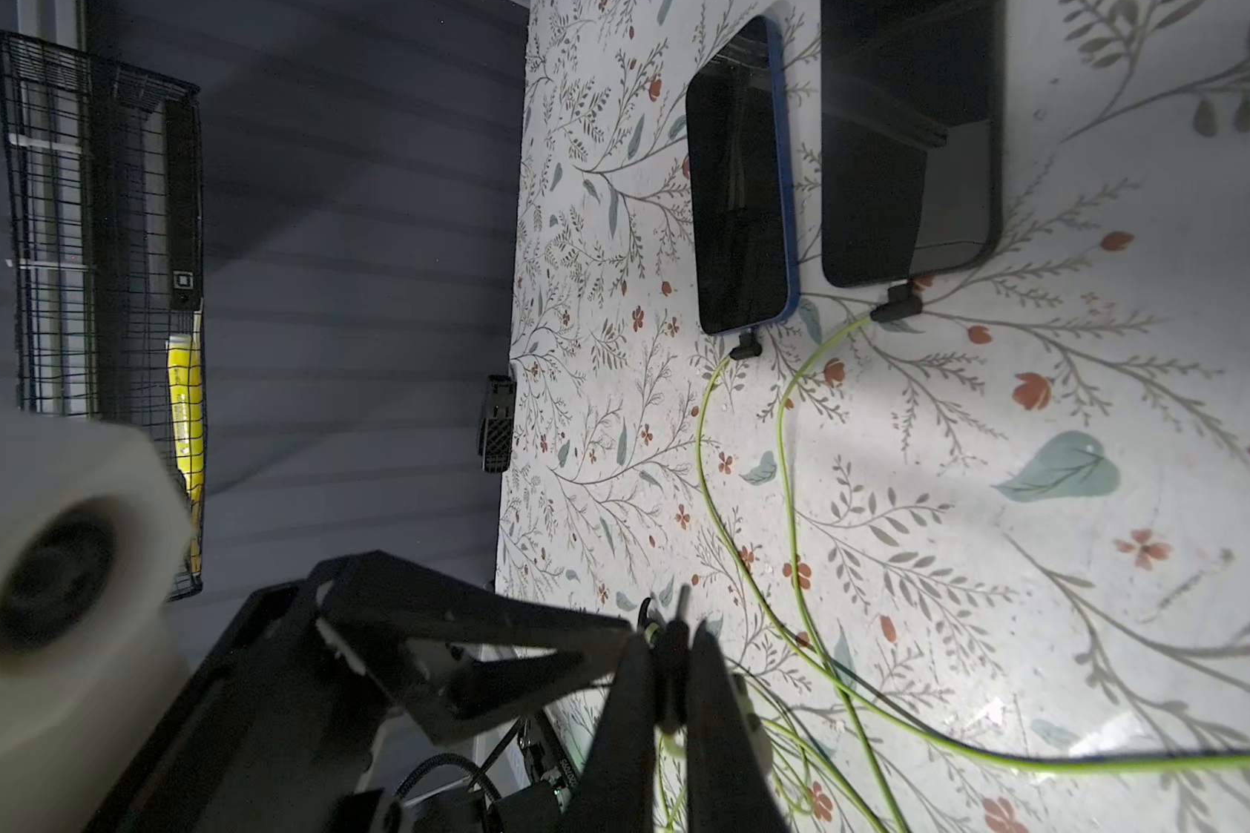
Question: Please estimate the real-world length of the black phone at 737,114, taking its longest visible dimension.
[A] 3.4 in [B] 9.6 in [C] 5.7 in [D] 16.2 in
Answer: [C] 5.7 in

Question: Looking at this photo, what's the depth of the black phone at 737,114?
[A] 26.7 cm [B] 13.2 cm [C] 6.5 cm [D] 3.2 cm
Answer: [A] 26.7 cm

